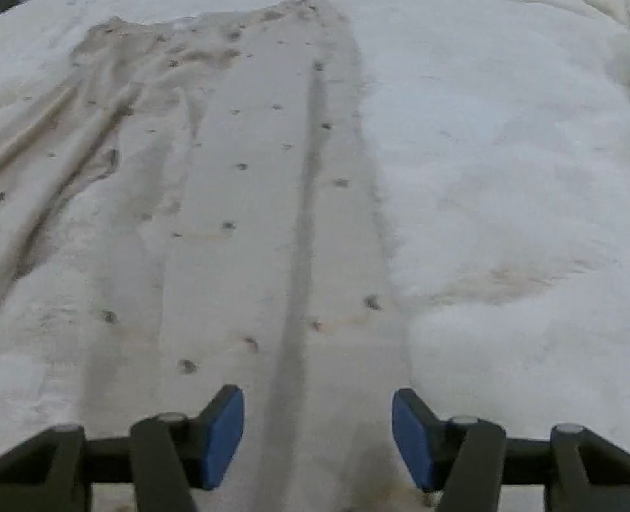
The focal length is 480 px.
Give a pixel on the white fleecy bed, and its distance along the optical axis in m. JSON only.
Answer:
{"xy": [487, 133], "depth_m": 0.322}

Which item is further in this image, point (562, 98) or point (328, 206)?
point (562, 98)

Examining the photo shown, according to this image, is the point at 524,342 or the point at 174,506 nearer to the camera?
the point at 174,506

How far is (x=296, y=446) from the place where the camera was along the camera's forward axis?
6.72 inches

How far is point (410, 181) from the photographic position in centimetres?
29.4

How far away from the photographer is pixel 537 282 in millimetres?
229

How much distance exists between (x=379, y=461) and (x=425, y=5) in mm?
540

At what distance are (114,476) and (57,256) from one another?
0.239 m

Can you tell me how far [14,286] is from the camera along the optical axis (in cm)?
26.9

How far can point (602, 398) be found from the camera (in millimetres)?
183

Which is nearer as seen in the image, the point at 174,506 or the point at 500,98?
the point at 174,506

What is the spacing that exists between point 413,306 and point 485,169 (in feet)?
0.395

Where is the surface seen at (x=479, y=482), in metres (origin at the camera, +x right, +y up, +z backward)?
(0.027, -0.036, -0.068)

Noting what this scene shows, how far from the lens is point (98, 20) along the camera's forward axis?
69.3 centimetres

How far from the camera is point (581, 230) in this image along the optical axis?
251mm

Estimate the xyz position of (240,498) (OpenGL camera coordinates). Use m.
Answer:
(-0.027, -0.086, -0.155)

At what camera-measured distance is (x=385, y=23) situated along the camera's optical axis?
1.613 ft

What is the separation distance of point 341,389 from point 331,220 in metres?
0.113
